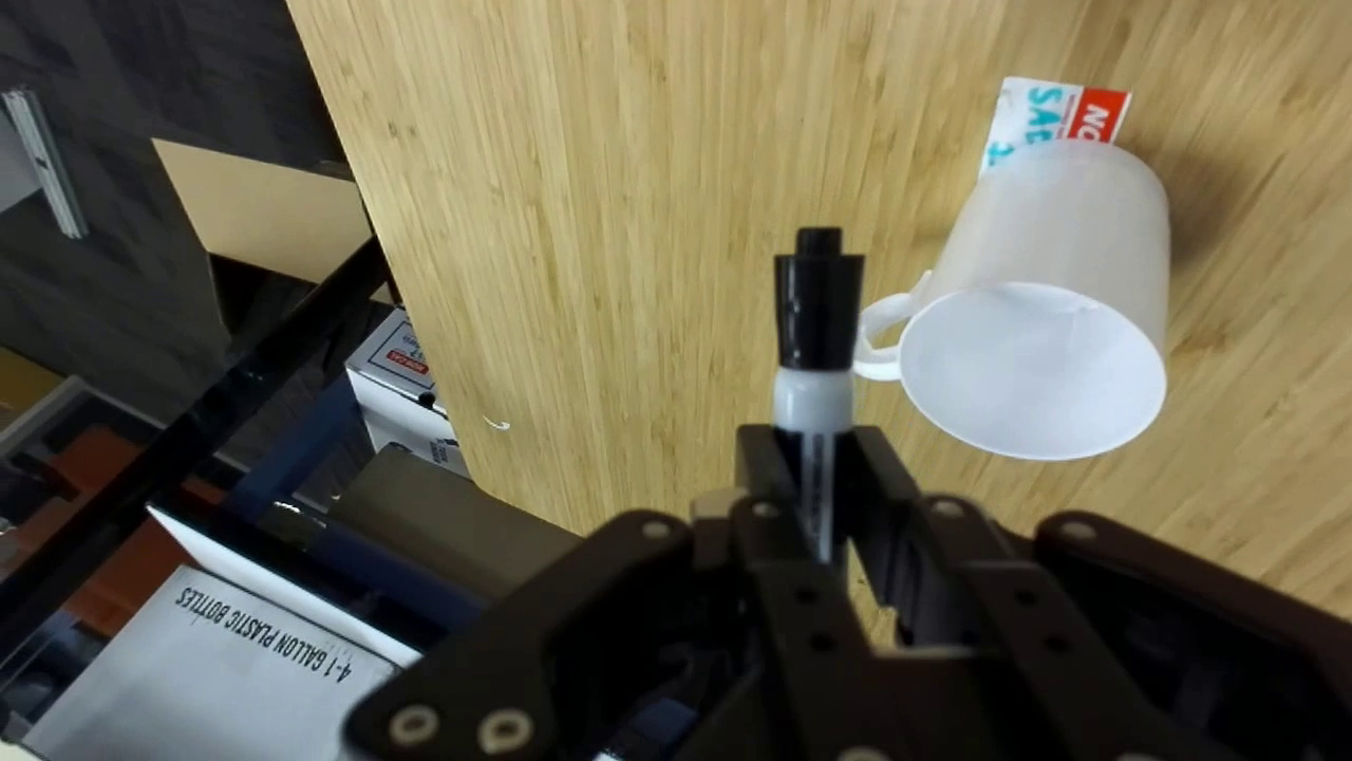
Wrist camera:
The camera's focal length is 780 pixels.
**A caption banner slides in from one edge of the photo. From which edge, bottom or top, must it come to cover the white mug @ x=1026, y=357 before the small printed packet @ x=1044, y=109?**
bottom

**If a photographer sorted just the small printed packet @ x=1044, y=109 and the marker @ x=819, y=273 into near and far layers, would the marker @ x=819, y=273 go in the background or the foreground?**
the foreground

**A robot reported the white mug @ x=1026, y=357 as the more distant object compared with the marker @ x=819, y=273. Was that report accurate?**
yes

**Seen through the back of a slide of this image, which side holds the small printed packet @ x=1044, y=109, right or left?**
left

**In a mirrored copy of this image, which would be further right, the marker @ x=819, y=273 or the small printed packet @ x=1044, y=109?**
the marker

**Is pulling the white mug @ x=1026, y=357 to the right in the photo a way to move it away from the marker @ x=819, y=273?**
yes

